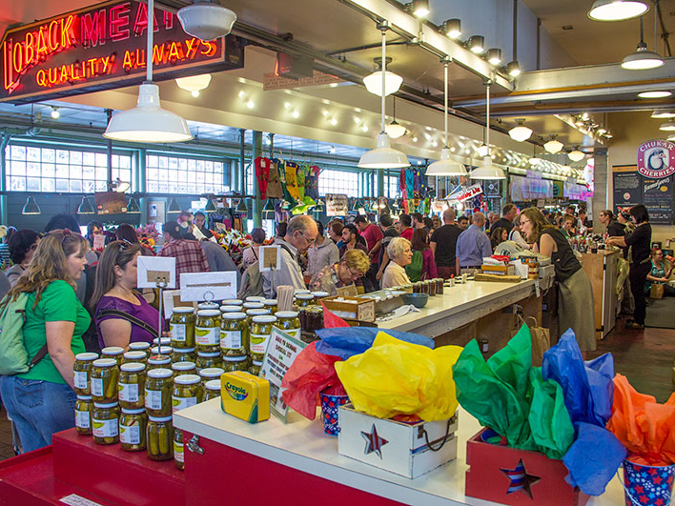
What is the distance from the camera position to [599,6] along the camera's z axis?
14.3ft

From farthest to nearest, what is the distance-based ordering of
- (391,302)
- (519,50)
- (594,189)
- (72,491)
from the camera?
(594,189) > (519,50) > (391,302) > (72,491)

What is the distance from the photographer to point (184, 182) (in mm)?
20562

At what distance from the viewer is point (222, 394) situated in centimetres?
194

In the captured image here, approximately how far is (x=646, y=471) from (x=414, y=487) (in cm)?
50

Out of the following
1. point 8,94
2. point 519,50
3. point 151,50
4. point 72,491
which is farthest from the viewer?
point 519,50

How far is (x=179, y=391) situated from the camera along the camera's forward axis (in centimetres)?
210

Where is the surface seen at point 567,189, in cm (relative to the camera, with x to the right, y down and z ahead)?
(964, -267, 2428)

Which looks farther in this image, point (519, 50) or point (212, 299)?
point (519, 50)

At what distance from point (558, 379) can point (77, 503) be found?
184 centimetres

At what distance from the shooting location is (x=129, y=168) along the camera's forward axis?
18.8 metres

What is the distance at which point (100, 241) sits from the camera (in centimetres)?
742

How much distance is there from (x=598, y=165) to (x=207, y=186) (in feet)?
43.9

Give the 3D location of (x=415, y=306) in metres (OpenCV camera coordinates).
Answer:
(0.53, 0.37, 3.99)

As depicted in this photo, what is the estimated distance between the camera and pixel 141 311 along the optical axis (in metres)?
3.29

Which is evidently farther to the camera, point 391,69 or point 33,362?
point 391,69

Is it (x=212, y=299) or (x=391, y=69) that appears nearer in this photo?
(x=212, y=299)

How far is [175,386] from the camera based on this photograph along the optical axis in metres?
2.11

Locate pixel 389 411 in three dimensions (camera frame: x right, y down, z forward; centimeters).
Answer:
(13, 40, 146)

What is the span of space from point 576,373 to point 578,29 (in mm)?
9162

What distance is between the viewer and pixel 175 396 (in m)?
2.10

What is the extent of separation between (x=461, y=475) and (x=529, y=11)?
8.15 meters

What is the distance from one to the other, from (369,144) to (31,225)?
11.8 m
